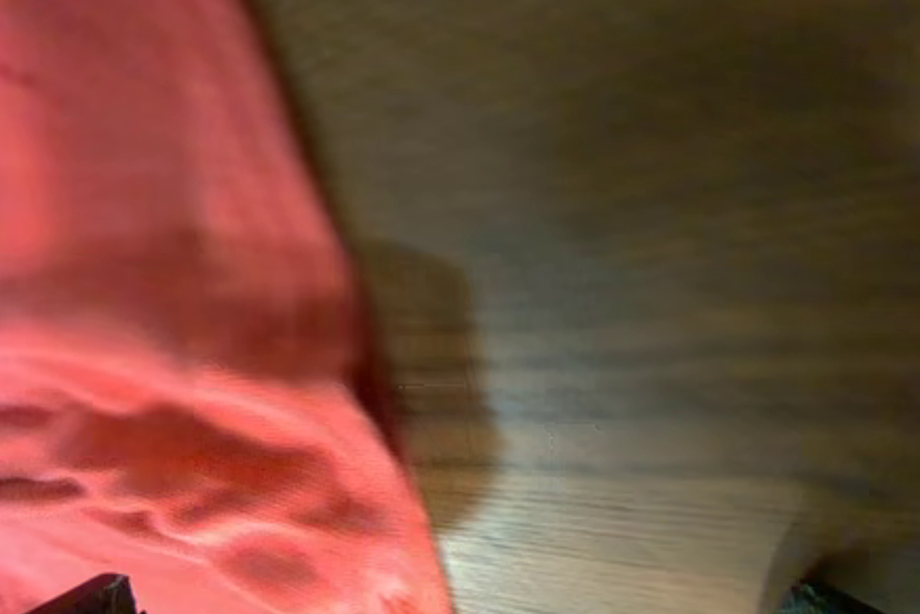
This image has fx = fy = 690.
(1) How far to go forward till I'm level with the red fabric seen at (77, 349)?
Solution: roughly 7 centimetres
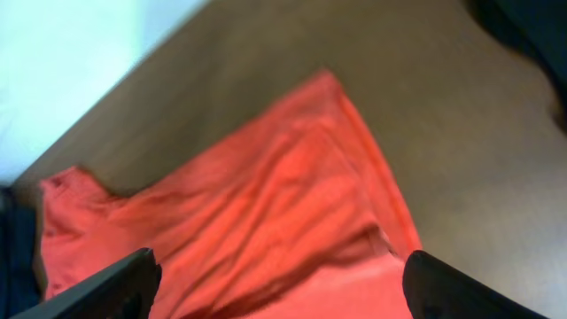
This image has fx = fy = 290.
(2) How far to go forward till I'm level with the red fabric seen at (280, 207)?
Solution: roughly 23 centimetres
